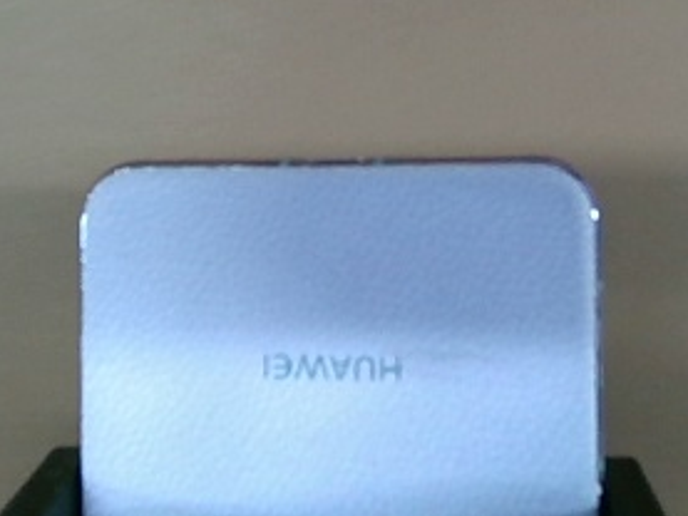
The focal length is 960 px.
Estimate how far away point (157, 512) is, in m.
0.136
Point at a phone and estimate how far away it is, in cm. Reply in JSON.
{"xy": [344, 358], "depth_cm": 13.7}
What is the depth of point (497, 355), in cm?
13.7
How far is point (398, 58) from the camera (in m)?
0.226
